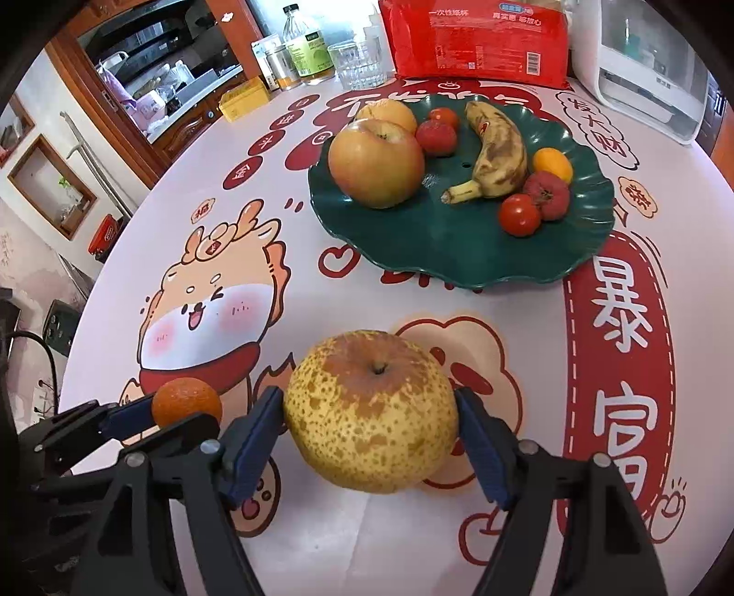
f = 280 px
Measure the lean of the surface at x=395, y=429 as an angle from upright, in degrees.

68°

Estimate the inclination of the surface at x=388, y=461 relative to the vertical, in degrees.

52°

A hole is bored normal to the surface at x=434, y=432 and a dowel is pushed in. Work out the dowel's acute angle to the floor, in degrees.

41°

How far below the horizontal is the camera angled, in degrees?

58°

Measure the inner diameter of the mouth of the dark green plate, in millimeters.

215 millimeters

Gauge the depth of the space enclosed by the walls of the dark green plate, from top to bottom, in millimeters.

19 millimeters

